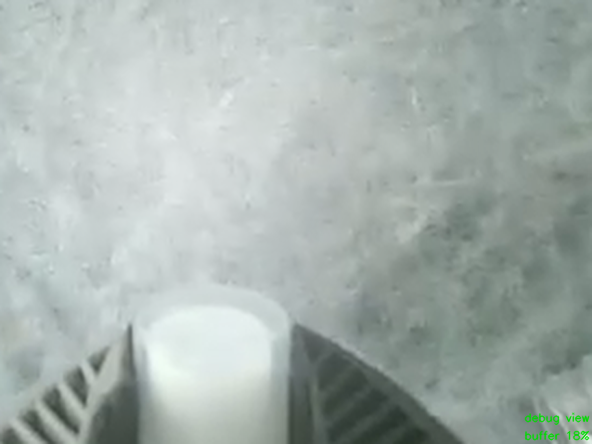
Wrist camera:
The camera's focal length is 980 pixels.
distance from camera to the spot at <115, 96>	196 mm
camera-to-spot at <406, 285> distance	184 mm
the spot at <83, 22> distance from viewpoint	199 mm
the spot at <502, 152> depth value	187 mm
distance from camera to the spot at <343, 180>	189 mm
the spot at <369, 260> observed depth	185 mm
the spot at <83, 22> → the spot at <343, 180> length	63 mm
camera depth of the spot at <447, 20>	193 mm
